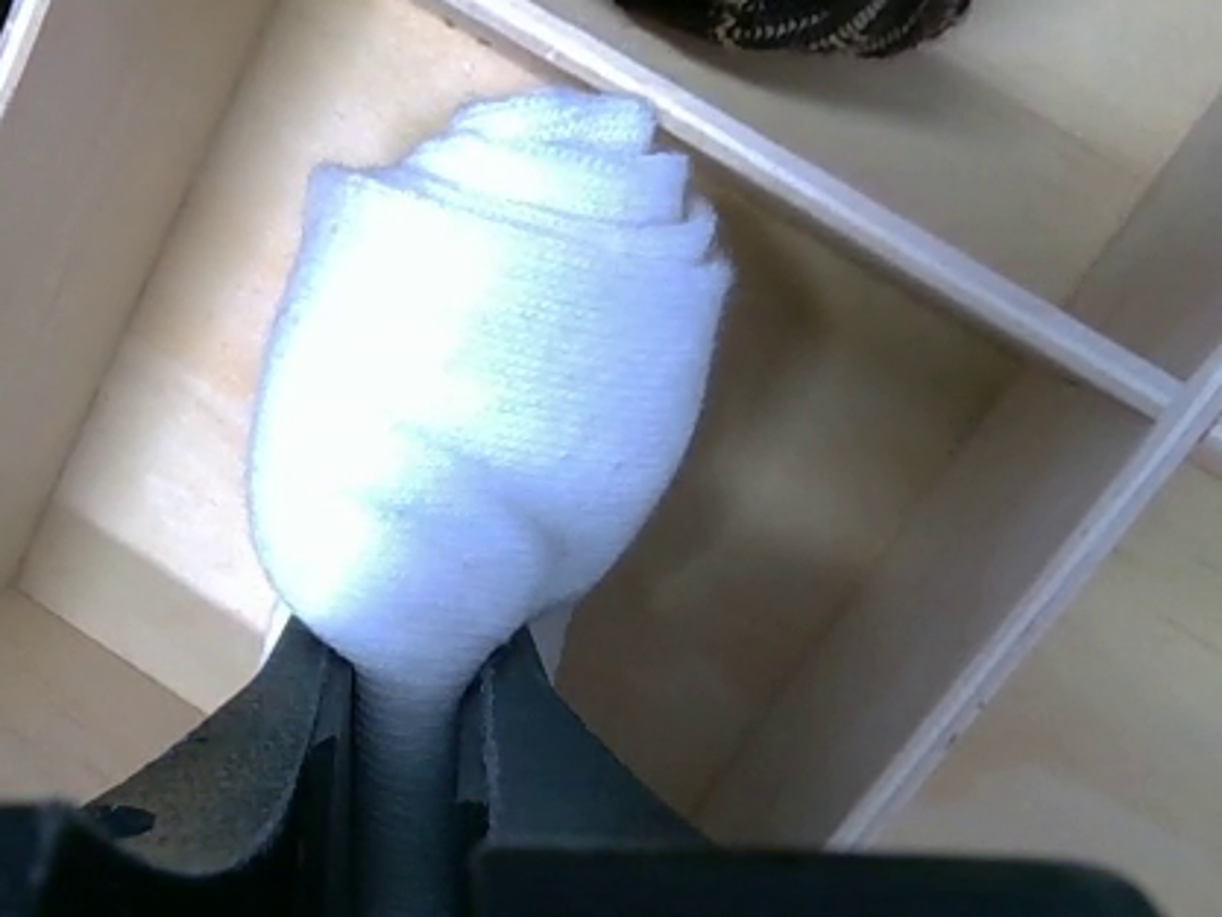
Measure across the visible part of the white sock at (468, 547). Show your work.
Physical size ≈ 3.5 cm
Endpoints: (251, 493), (595, 579)
Size in pixels = √((595 − 251)² + (579 − 493)²) = 355 px
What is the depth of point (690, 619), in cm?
15.4
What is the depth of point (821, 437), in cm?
14.5
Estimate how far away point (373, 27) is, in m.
0.147
